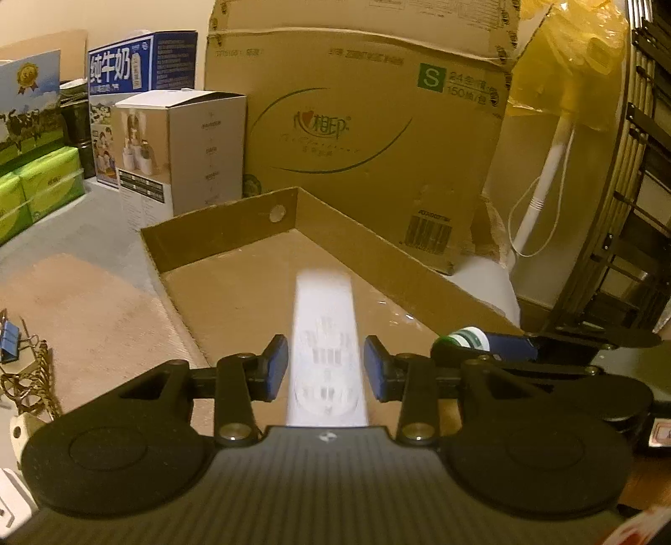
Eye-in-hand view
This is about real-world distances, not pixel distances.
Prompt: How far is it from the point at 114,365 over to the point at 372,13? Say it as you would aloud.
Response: Forty-four centimetres.

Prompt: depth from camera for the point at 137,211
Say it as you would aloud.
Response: Thirty-six centimetres.

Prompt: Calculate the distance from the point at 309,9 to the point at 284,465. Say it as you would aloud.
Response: Forty-one centimetres.

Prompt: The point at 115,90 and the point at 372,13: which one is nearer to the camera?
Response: The point at 372,13.

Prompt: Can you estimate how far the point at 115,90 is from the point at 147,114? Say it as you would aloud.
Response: Twenty-two centimetres.

